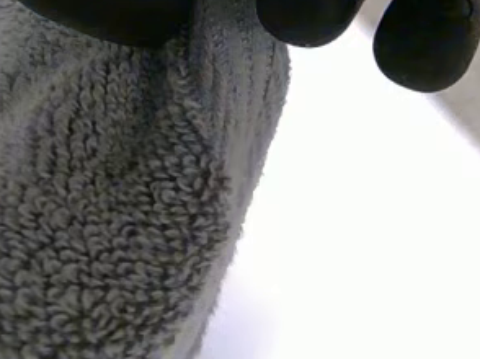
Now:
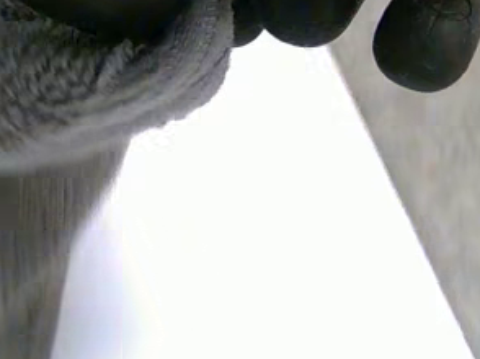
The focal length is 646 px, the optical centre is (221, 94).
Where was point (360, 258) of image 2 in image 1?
[378, 128]
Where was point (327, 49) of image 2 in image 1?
out of view
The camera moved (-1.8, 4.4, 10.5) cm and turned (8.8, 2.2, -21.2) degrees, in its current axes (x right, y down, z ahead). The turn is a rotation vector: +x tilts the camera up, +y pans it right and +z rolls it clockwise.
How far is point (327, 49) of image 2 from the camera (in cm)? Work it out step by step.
Match in image 1: out of view, so can't triangulate
Depth ≈ 64.8 cm
